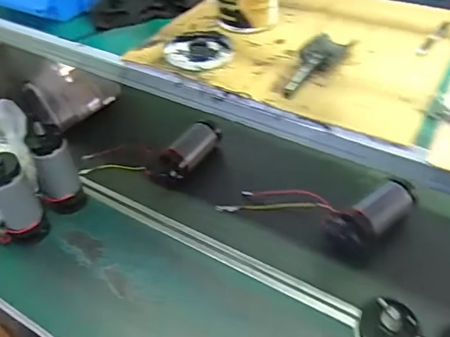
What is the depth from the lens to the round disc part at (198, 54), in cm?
76.8
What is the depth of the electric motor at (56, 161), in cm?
98.7
